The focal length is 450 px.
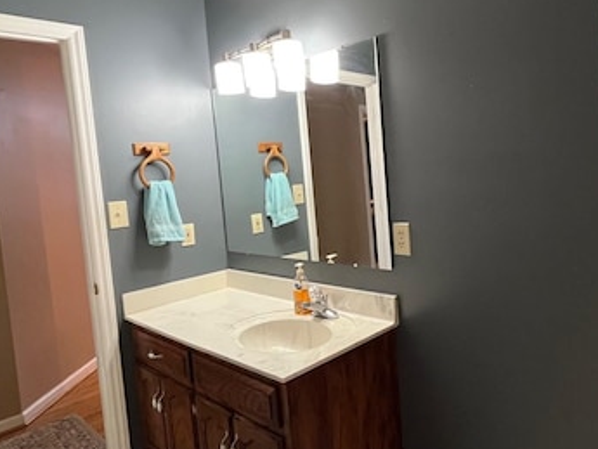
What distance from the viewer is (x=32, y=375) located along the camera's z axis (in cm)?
327

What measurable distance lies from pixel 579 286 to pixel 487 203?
370mm

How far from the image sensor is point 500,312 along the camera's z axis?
1.39 metres

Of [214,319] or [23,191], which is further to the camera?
[23,191]

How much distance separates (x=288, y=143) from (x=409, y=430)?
4.32 feet

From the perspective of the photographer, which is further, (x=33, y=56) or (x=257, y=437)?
(x=33, y=56)

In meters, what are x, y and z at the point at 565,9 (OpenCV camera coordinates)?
(0.73, -0.59, 1.08)

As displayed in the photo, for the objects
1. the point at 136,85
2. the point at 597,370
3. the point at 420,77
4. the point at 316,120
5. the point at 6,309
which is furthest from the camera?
the point at 6,309

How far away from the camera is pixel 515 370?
4.52 feet

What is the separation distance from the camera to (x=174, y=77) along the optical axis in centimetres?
245

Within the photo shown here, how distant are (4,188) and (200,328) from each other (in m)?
1.83

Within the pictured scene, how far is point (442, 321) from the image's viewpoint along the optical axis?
157 centimetres

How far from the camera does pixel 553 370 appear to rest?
128 cm

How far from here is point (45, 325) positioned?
11.3 ft

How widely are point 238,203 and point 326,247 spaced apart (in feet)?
2.36

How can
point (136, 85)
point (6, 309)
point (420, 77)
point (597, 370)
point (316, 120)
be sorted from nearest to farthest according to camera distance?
1. point (597, 370)
2. point (420, 77)
3. point (316, 120)
4. point (136, 85)
5. point (6, 309)

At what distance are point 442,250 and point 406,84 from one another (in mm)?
610

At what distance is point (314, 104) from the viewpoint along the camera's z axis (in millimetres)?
1910

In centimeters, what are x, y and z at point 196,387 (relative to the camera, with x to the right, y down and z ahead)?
(-36, 62, 190)

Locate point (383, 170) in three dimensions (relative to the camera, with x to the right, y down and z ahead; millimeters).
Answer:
(336, -206, 1686)

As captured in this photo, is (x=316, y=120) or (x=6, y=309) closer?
(x=316, y=120)

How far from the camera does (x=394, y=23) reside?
155cm

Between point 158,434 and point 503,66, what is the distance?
210 cm
